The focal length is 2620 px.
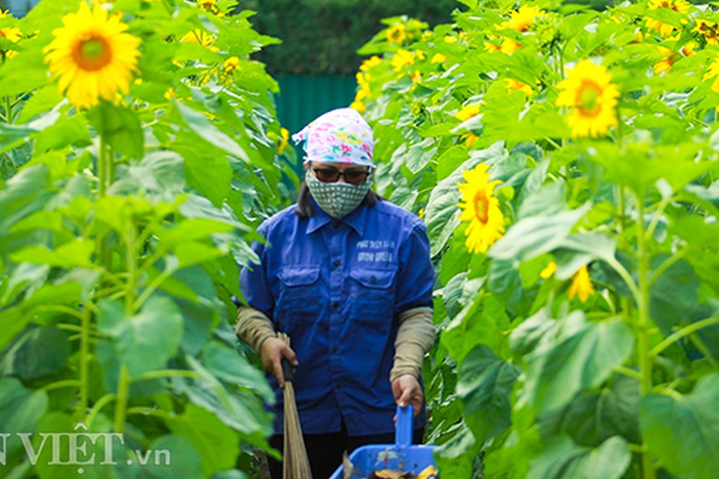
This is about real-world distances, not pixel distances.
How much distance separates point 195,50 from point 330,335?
111 inches

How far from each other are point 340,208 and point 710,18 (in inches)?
79.3

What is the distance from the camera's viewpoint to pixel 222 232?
5.69 m

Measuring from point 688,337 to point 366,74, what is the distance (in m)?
15.9

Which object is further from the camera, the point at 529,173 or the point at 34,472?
the point at 529,173

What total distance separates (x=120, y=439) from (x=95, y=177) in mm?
1057

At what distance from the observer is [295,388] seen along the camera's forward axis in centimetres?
922

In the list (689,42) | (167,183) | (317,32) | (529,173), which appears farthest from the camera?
(317,32)

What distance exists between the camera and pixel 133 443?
497 centimetres

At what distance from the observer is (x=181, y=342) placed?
5.04 meters

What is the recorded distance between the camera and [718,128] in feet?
21.3

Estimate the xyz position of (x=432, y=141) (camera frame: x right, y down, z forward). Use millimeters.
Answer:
(329, -443, 11872)

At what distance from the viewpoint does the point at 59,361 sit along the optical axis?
5190mm

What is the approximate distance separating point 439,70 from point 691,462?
1126 centimetres

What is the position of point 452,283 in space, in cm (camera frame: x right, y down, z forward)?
(29, 14, 813)

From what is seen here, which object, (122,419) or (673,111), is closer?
(122,419)

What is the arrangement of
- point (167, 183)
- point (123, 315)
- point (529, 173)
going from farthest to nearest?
point (529, 173), point (167, 183), point (123, 315)

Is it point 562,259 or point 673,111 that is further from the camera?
point 673,111

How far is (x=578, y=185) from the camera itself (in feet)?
19.3

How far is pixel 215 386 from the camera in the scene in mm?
5073

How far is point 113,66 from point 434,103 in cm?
708

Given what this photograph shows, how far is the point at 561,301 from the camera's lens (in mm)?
5400

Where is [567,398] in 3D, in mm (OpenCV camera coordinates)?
(371, 284, 4679)
